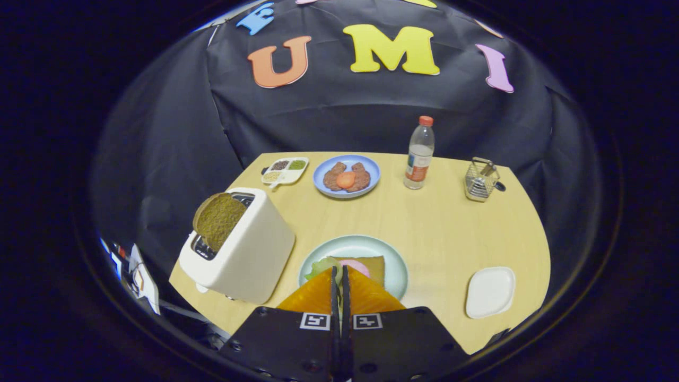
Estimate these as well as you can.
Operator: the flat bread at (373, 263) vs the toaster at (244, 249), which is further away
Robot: The flat bread.
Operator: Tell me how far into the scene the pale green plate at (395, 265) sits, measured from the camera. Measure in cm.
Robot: Approximately 28.6 cm.
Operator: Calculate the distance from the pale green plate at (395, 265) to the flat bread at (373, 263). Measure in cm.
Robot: Approximately 4.2 cm.
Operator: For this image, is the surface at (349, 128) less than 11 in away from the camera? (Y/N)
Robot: N.
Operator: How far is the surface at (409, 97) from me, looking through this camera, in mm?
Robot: Approximately 541 mm.
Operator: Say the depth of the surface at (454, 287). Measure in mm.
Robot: Approximately 231 mm.
